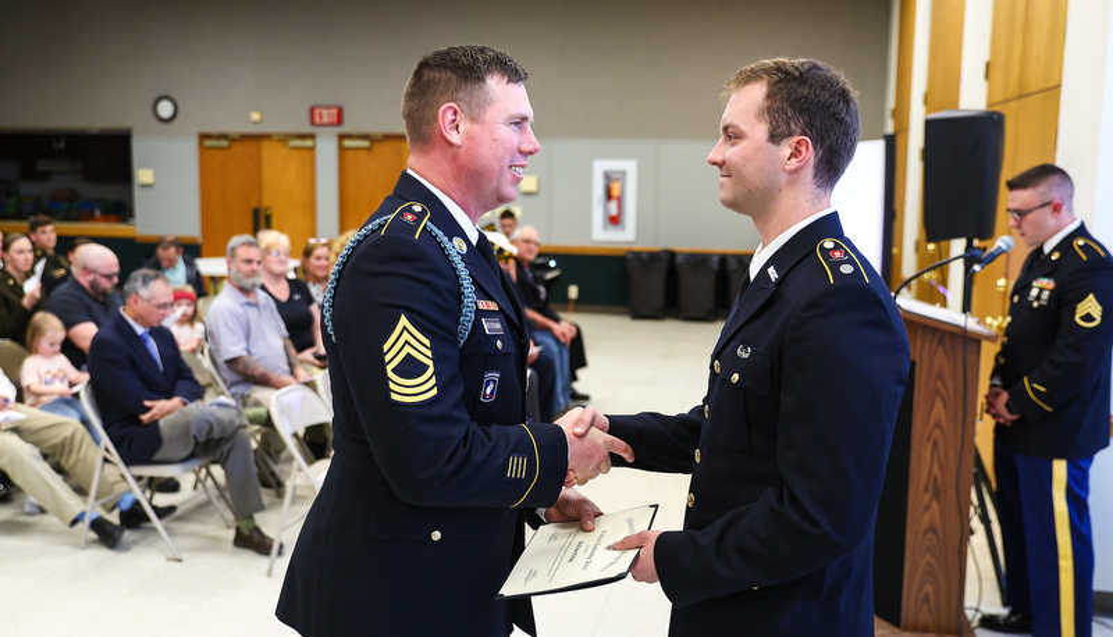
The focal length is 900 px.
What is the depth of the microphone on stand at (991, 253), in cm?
311.3
